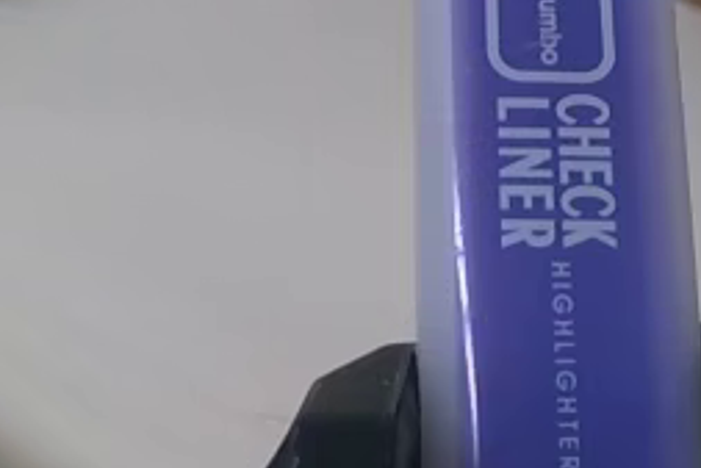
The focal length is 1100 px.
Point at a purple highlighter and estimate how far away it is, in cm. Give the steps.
Position in the image: (558, 189)
Edge pixels: (423, 211), (689, 203)
Apparent span = √((689 − 423)² + (211 − 203)²) = 266 px
Actual span ≈ 2.3 cm
Depth = focal length × actual span ÷ apparent span = 1100 × 2.3 ÷ 266 = 9.5 cm
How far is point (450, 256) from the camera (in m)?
0.09
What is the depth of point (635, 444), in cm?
8.8
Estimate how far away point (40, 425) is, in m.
0.28
